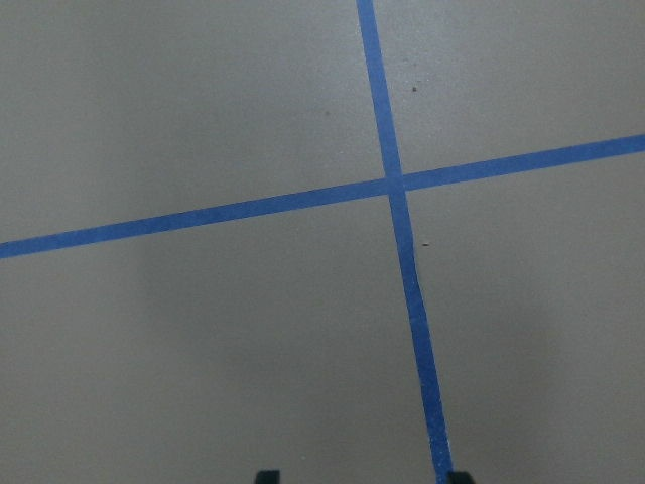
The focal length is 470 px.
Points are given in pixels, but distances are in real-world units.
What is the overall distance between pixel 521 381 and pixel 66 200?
11.57 inches

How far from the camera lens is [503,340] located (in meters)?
0.256

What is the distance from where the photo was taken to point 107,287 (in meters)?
0.284

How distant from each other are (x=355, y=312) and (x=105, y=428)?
0.528 ft

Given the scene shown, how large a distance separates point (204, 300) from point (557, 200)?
0.700 feet

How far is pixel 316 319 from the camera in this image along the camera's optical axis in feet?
0.879

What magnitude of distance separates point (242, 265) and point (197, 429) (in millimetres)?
96

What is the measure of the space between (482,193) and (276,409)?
0.171 meters

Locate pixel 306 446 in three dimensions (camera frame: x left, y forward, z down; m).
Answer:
(0.009, 0.257, 0.114)

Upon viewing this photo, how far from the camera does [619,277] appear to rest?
25.5 cm

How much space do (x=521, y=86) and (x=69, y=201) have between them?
289 mm

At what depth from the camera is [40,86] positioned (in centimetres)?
31.2

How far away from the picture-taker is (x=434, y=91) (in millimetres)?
282

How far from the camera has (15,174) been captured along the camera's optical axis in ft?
0.995

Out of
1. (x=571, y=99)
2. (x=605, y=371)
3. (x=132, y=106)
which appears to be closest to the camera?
(x=605, y=371)

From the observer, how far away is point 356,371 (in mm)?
261

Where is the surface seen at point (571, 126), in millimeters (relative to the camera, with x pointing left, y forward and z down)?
(-145, 270, -66)

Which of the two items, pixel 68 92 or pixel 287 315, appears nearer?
pixel 287 315

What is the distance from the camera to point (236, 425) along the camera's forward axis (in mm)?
263

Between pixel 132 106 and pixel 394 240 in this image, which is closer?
pixel 394 240

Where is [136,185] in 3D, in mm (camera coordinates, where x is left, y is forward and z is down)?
(117, 293, -35)

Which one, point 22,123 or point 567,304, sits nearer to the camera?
point 567,304

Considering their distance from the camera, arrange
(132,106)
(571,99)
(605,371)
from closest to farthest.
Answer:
1. (605,371)
2. (571,99)
3. (132,106)
